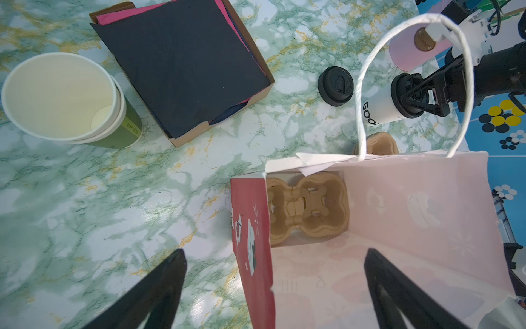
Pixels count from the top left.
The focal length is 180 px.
If the camera fired its flash, would the white paper cup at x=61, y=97 catch less of that light than the brown cup carrier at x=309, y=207? Answer in JSON.
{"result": "no"}
Splitting the photo into two halves along a vertical line through the gripper, is the brown cup carrier missing from the right or left part? Answer in JSON.
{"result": "left"}
If the white paper cup were knocked directly away from the black lid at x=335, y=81, would it slide toward the left or right edge of the picture? Answer in JSON.
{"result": "left"}
Which side of the white paper cup, left or right in the camera view, faces away from the brown cup carrier? Answer in JSON.
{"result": "left"}
With two side-by-side cameras at this spot, which would have the smaller pixel offset between views: the black lid or the white paper cup? Answer in JSON.
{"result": "the black lid"}
Suppose the photo is turned upside down. Does the brown cup carrier end up nearer the bottom than the white paper cup? Answer in JSON.
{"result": "no"}
